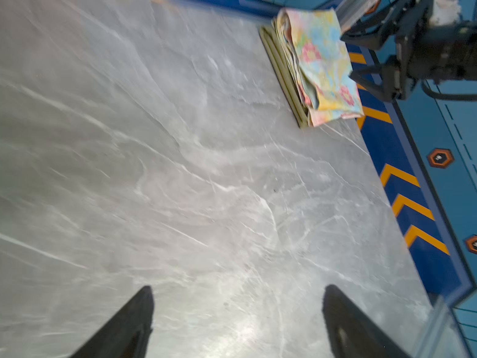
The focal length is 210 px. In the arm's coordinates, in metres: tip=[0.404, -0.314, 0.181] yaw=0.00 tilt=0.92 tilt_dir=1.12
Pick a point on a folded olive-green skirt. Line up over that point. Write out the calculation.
Folded olive-green skirt: at (284, 80)
Where the gripper would land: (163, 275)
Error right in the image ≈ 0.191 m
Error up in the image ≈ 0.326 m
Image right, in the arm's axes = (cos(yaw), sin(yaw)) = (cos(0.00), sin(0.00)) = (1.000, 0.000)
Image up, in the arm's axes = (-sin(yaw), cos(yaw)) = (0.000, 1.000)
Move = error right × image right + error up × image up = 0.191 × (1.000, 0.000) + 0.326 × (0.000, 1.000) = (0.191, 0.326) m
Target = tip + move = (0.404, -0.314) + (0.191, 0.326) = (0.595, 0.012) m
Length of the move = √(0.191² + 0.326²) = 0.378 m
Lined up before moving (within 0.02 m)? 0.378 ≥ 0.02, so no
